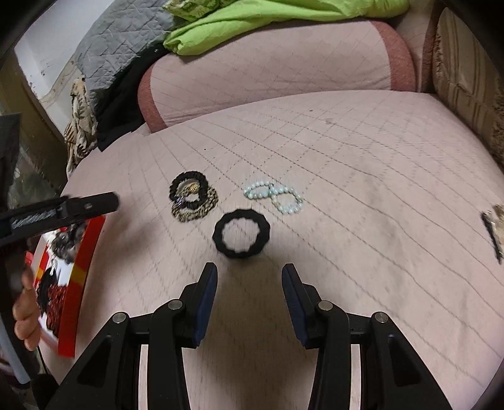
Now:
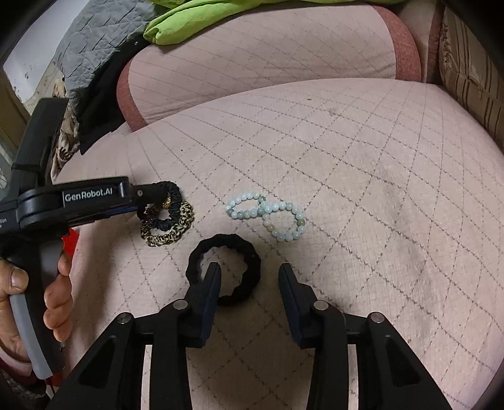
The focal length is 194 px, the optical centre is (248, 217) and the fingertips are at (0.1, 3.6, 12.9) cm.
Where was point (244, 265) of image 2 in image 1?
[257, 230]
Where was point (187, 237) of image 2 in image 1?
[212, 213]
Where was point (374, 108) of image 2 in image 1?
[364, 117]
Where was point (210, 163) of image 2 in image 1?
[230, 159]
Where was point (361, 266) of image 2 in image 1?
[344, 231]
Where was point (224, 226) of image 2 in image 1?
[242, 204]
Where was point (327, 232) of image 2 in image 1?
[319, 208]
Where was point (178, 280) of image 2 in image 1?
[204, 245]
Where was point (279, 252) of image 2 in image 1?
[283, 221]
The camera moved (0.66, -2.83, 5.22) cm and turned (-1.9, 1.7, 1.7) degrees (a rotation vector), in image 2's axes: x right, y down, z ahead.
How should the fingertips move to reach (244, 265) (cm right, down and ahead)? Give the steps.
Same point in image 1: (257, 230)
Lens distortion: small
Corrected for the turn = (257, 230) rotated by (1.9, -1.7, -1.7) degrees = (252, 223)
Disparity in y = 223 - 265 = -42 px
Pixels from centre = 223 - 217 = 6 px
Depth = (focal length * move down - pixels from centre * move ahead) / disparity = (194 * (-2.83) - 6 * 5.22) / (-42) = (-549.02 - 31.32) / (-42) = -580.34 / (-42) = 13.8 cm
Right of the camera = (x - centre x) * depth / focal length = (244 - 248) * 13.8 / 194 = -0.3 cm
Down from the camera = (y - centre y) * depth / focal length = (265 - 217) * 13.8 / 194 = 3.4 cm
Offset = (right, down, depth) - fingertips = (-0.3, 3.4, 13.8) - (0.1, 3.6, 12.9) = (-0.4, -0.2, 0.9) cm
Between the fingers? maybe
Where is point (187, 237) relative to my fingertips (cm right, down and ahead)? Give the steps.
Same point in image 1: (212, 213)
Lens distortion: small
Corrected for the turn = (212, 213) rotated by (1.9, -1.7, -1.7) degrees = (206, 208)
Disparity in y = 208 - 237 = -29 px
Pixels from centre = 208 - 217 = -9 px
Depth = (focal length * move down - pixels from centre * move ahead) / disparity = (194 * (-2.83) - (-9) * 5.22) / (-29) = (-549.02 - (-46.98)) / (-29) = -502.04 / (-29) = 17.3 cm
Right of the camera: about -5.7 cm
Down from the camera: about 1.8 cm
Offset = (right, down, depth) - fingertips = (-5.7, 1.8, 17.3) - (0.1, 3.6, 12.9) = (-5.8, -1.8, 4.4) cm
Between the fingers? no
